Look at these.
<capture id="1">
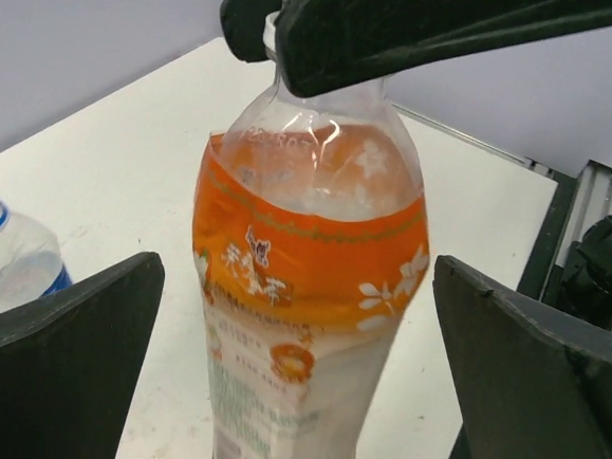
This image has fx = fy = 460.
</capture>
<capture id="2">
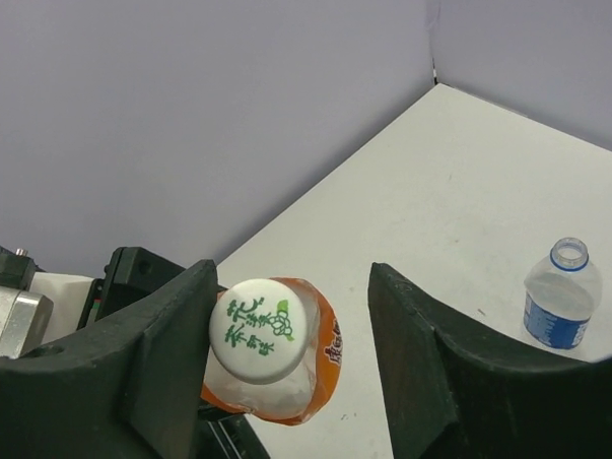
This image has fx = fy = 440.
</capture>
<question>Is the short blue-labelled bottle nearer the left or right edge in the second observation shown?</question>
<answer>right</answer>
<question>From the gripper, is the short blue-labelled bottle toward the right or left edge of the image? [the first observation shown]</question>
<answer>left</answer>
